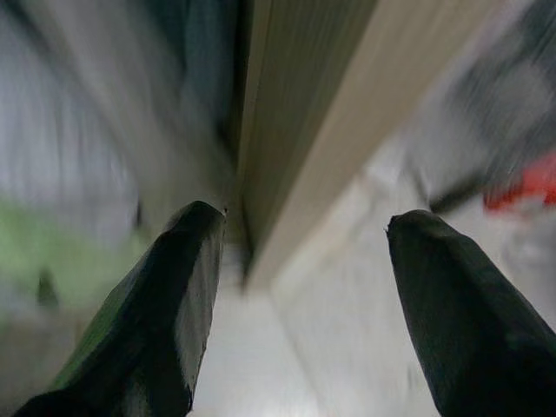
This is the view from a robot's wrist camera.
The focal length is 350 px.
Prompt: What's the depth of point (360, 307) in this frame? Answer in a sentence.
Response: Point (360, 307) has a depth from the camera of 27.1 in.

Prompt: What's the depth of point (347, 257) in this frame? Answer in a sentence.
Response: Point (347, 257) has a depth from the camera of 28.1 in.

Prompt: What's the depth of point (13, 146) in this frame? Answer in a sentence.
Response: Point (13, 146) has a depth from the camera of 9.7 in.

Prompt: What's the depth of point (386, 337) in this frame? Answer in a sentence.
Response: Point (386, 337) has a depth from the camera of 26.8 in.

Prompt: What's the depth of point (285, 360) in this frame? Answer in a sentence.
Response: Point (285, 360) has a depth from the camera of 25.2 in.

